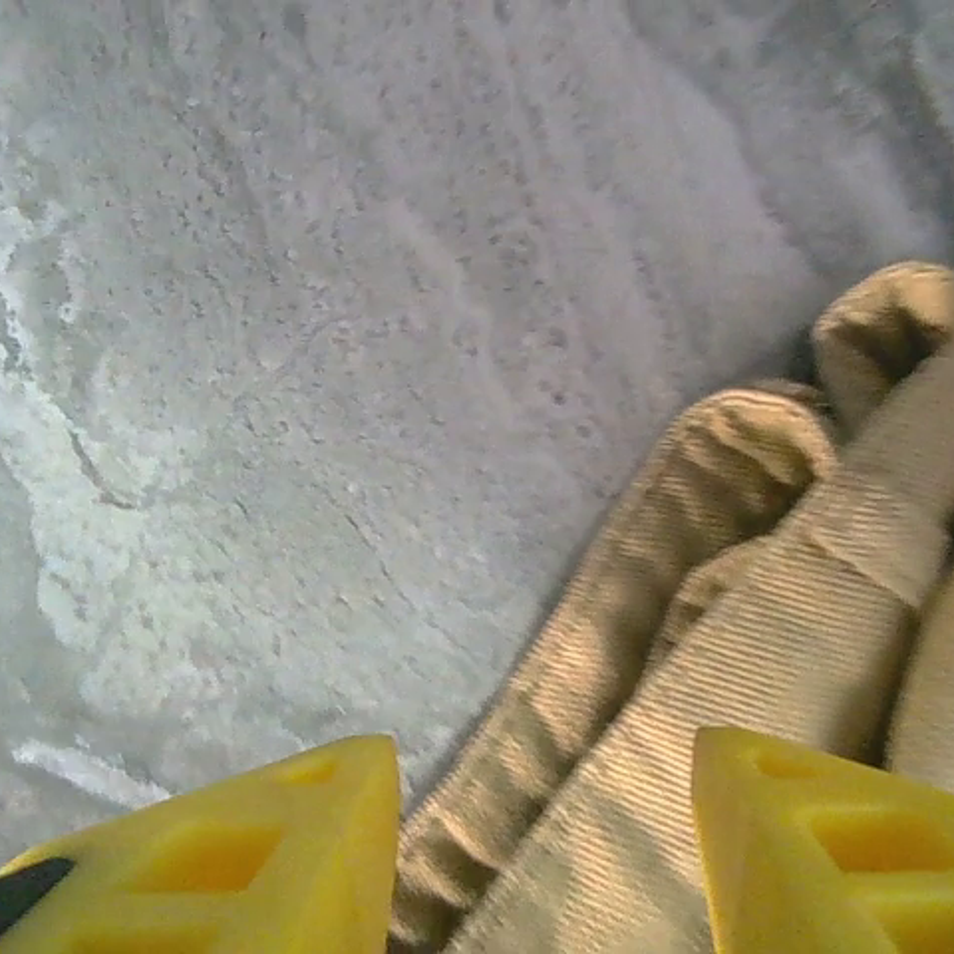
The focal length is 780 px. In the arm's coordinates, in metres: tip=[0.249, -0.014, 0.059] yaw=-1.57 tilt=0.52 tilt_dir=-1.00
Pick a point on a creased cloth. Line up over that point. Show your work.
Creased cloth: pixel (754, 591)
Where the gripper would land: (417, 635)
Error right in the picture ≈ 0.049 m
Error up in the picture ≈ 0.010 m
Picture right, in the arm's axes = (cos(yaw), sin(yaw)) = (cos(-1.57), sin(-1.57)) = (0.001, -1.000)
Picture up, in the arm's axes = (-sin(yaw), cos(yaw)) = (1.000, 0.001)
Move = error right * picture right + error up * picture up = 0.049 * (0.001, -1.000) + 0.010 * (1.000, 0.001) = (0.010, -0.049) m
New position = tip + move = (0.249, -0.014) + (0.010, -0.049) = (0.259, -0.063) m
Distance to move = sqrt(0.010^2 + (-0.049)^2) = 0.050 m
Lined up before moving (within 0.02 m)? 0.050 >= 0.02, so no
